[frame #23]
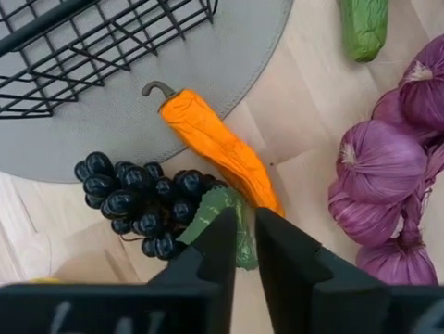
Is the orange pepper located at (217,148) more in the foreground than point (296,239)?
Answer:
no
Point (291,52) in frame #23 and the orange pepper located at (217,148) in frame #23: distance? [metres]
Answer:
about 0.097 metres
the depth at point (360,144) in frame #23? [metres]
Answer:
about 0.159 metres
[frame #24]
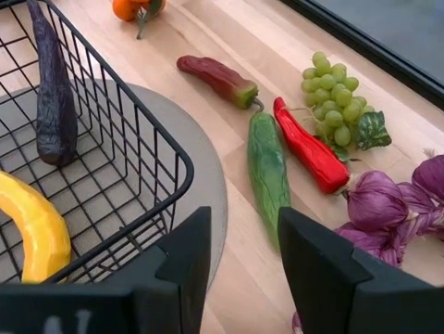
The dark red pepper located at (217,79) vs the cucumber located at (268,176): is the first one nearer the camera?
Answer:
no
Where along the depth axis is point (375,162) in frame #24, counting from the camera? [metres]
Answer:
about 0.351 metres
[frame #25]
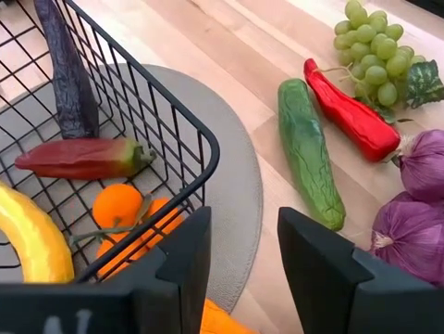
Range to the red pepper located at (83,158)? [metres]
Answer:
about 0.283 metres
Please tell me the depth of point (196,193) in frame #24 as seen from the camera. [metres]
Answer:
about 0.326 metres
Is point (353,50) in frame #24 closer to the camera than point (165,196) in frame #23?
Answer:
no
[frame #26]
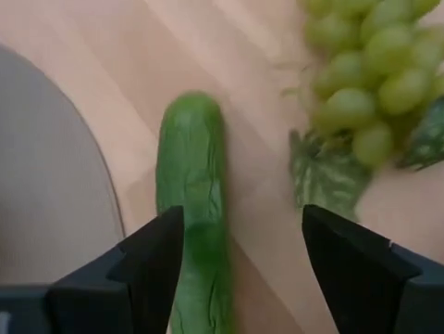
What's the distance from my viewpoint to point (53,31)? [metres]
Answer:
about 0.208 metres
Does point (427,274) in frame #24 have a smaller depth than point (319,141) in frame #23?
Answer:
no
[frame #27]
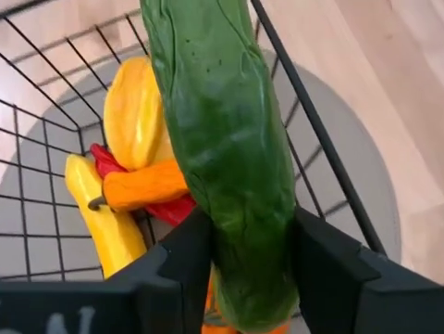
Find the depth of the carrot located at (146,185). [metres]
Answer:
about 0.224 metres
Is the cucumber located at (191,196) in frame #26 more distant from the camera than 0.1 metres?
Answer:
yes
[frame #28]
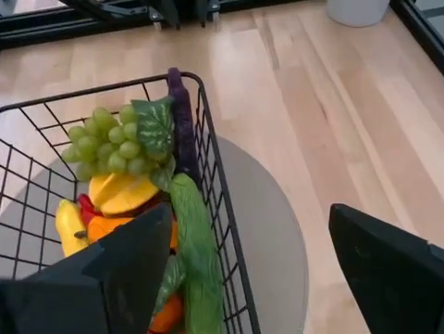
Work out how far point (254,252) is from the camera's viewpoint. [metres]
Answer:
about 0.333 metres
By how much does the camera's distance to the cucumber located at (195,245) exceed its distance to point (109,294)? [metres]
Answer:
about 0.193 metres
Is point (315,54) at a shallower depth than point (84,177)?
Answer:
no
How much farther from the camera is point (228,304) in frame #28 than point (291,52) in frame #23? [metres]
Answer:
0.075 metres
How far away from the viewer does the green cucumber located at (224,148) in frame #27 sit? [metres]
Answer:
about 0.081 metres
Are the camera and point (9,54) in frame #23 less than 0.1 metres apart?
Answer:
no
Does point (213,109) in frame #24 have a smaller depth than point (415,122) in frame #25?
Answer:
no
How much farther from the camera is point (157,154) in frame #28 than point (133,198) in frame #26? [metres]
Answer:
0.112 metres
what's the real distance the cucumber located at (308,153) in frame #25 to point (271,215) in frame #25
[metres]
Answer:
about 0.066 metres
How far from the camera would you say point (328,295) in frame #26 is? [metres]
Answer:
about 0.089 metres
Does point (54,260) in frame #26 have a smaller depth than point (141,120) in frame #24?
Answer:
yes
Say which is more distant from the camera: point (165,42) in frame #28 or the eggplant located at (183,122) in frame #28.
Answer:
point (165,42) in frame #28
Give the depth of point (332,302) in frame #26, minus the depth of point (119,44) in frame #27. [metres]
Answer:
-0.255 metres
